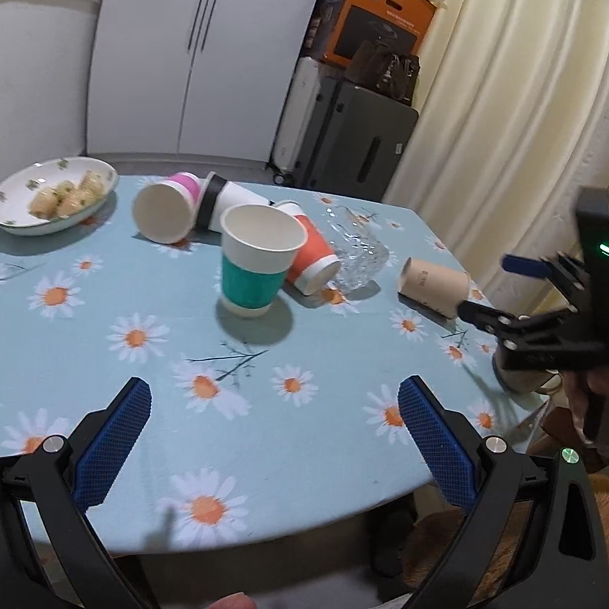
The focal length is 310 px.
Input: Counting pixel columns from the left edge, does the pink cup located at (x=163, y=210) sit in a higher-numbered column than the teal-banded cup located at (x=262, y=264)?
Output: no
Input: If the photo were rotated 90 degrees clockwise, would the teal-banded cup located at (x=262, y=264) appear below or above the pink cup located at (x=163, y=210)?
Output: below
